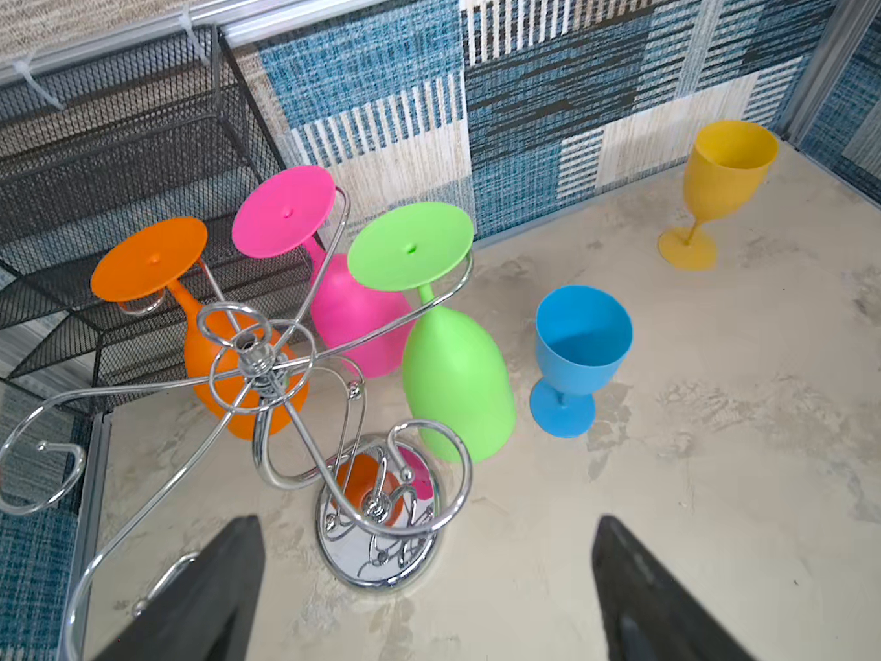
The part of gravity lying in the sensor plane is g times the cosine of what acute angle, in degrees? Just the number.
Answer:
57
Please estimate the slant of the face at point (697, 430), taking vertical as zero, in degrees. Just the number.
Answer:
90
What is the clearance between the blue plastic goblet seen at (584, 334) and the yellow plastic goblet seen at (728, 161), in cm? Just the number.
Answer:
20
